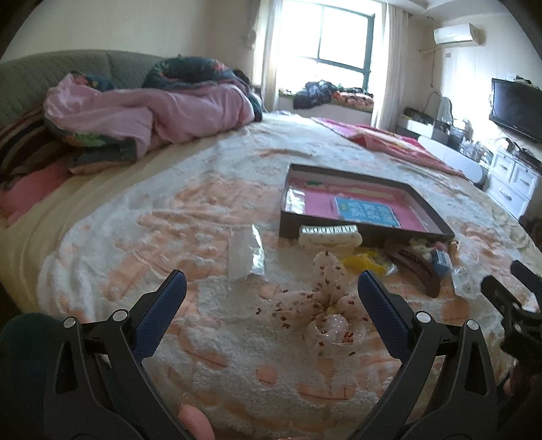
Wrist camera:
<question>Please compute the straight-line distance between the wide bed near 210,210 and the crumpled pink quilt near 152,114. (in cm) Digits only.</question>
<answer>50.0</answer>
<question>Work out how far the wide bed near 210,210 is from the camera's viewpoint. (in cm) Digits only.</question>
<answer>32.7</answer>
<question>Please tell me whether the spot at pixel 429,218 or the crumpled pink quilt near 152,114 is farther from the camera.</question>
<answer>crumpled pink quilt near 152,114</answer>
<question>How far back from the lens is the shallow dark cardboard tray near 437,216, in cm? Digits only.</question>
<answer>30.6</answer>
<question>From the camera, how far is the spot at pixel 221,56, in cm? Digits only.</question>
<answer>222.9</answer>
<question>Please give distance of the shallow dark cardboard tray near 437,216 from the spotted fabric scrunchie near 327,304. (in cm) Digits only.</question>
<answer>31.2</answer>
